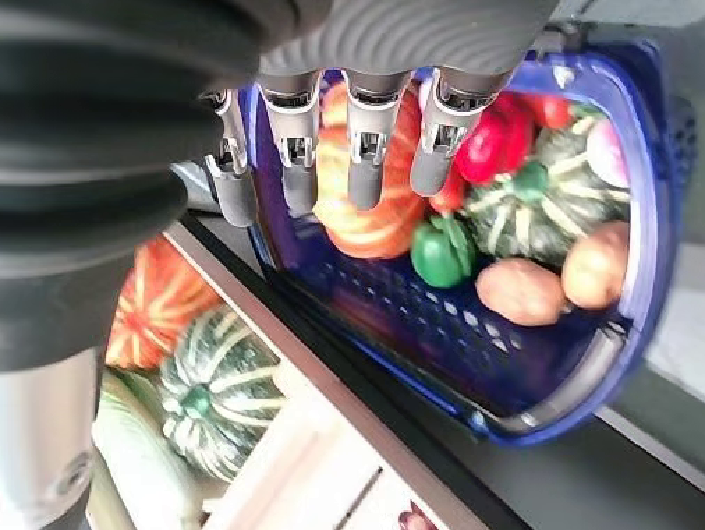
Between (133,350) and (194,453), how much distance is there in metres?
0.185

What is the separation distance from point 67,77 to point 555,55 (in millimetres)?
280

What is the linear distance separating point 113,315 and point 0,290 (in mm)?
18

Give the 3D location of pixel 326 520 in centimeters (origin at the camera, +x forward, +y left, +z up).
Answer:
(53.5, 3.2, -33.0)

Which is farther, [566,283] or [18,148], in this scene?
[566,283]

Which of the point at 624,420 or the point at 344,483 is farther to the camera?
the point at 624,420

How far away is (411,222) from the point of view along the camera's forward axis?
0.548m

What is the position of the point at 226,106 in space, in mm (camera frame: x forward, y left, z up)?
(130, 36, 44)

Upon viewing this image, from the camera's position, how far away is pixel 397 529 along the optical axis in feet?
1.613

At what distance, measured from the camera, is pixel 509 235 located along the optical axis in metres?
0.515

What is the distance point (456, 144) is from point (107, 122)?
133 millimetres

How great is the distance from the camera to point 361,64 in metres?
0.094

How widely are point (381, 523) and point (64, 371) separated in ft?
1.768

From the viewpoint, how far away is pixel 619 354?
299 mm

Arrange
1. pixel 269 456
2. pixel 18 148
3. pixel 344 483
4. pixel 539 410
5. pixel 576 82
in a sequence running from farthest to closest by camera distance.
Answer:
pixel 344 483
pixel 269 456
pixel 539 410
pixel 576 82
pixel 18 148

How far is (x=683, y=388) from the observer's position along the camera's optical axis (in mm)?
618

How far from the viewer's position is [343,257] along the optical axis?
2.049 ft

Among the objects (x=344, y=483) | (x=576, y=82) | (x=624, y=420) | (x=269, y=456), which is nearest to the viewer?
(x=576, y=82)

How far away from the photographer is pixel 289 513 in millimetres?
557

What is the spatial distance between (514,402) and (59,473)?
0.392m

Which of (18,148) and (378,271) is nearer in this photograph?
(18,148)

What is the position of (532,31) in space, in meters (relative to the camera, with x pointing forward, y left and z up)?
(0.094, -0.036, 0.046)

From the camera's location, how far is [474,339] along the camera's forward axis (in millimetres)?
481
